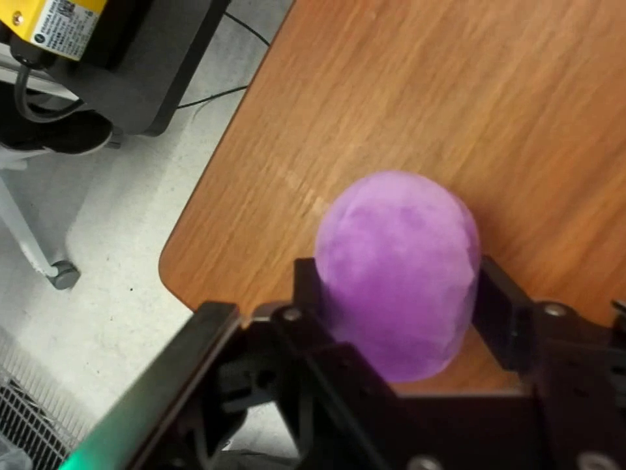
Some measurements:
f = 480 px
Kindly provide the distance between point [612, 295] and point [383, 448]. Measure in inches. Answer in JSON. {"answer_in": 5.7}
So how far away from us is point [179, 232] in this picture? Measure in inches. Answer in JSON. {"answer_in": 9.6}
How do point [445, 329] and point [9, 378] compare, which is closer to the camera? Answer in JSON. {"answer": "point [445, 329]"}
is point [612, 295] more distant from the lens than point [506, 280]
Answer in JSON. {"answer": true}
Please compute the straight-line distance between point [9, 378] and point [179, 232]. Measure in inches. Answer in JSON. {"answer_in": 52.6}
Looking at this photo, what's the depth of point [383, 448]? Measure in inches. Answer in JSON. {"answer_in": 2.8}
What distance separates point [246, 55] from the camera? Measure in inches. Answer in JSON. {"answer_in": 38.5}
